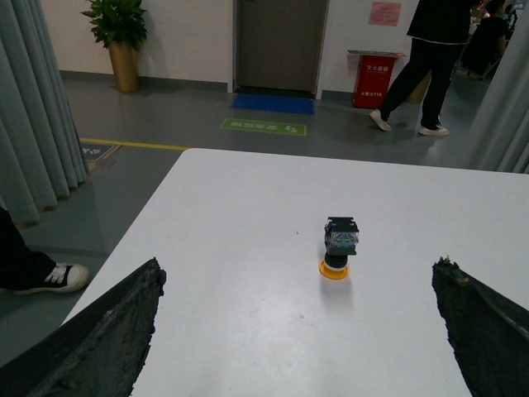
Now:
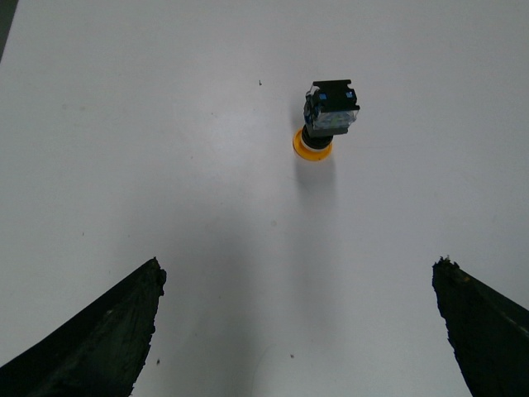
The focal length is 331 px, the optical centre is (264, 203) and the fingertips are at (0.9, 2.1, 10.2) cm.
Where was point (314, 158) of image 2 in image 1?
[335, 277]
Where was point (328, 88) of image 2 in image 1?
[338, 220]
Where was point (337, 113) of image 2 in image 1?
[344, 233]
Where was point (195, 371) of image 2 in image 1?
out of view
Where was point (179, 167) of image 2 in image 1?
[236, 274]
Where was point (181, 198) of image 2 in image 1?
[235, 292]
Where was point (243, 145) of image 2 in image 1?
[282, 266]
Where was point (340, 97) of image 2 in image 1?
[345, 225]
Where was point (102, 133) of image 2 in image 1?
[189, 251]
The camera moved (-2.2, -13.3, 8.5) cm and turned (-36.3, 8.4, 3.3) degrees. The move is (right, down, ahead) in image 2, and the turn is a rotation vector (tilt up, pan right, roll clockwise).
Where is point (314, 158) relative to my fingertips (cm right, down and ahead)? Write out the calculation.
Same point in image 1: (335, 277)
Lens distortion: small
With the camera's turn undone = (335, 277) rotated by (36.3, -8.4, -3.3) degrees = (285, 55)
Disparity in y = 55 − 158 = -103 px
Pixels from centre = 55 − 203 = -148 px
Depth = (focal length × move down − pixels from centre × move ahead) ÷ disparity = (331 × (-13.3) − (-148) × 8.5) ÷ (-103) = (-4402.3 − (-1258)) ÷ (-103) = -3144.3 ÷ (-103) = 30.5 cm
Right of the camera = (x − centre x) × depth ÷ focal length = (314 − 264) × 30.5 ÷ 331 = 4.6 cm
Down from the camera = (y − centre y) × depth ÷ focal length = (158 − 203) × 30.5 ÷ 331 = -4.1 cm
From the fingertips = (right, down, depth) − fingertips = (4.6, -4.1, 30.5) − (0.9, 2.1, 10.2) = (3.7, -6.2, 20.3) cm
Between the fingers? no
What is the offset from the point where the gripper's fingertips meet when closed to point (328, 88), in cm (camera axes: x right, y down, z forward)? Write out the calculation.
Same point in image 1: (338, 220)
Lens distortion: small
With the camera's turn undone = (338, 220) rotated by (36.3, -8.4, -3.3) degrees = (290, -17)
Disparity in y = -17 − 88 = -105 px
Pixels from centre = -17 − 203 = -220 px
Depth = (focal length × move down − pixels from centre × move ahead) ÷ disparity = (331 × (-13.3) − (-220) × 8.5) ÷ (-105) = (-4402.3 − (-1870)) ÷ (-105) = -2532.3 ÷ (-105) = 24.1 cm
Right of the camera = (x − centre x) × depth ÷ focal length = (328 − 264) × 24.1 ÷ 331 = 4.7 cm
Down from the camera = (y − centre y) × depth ÷ focal length = (88 − 203) × 24.1 ÷ 331 = -8.4 cm
From the fingertips = (right, down, depth) − fingertips = (4.7, -8.4, 24.1) − (0.9, 2.1, 10.2) = (3.8, -10.5, 13.9) cm
Between the fingers? no
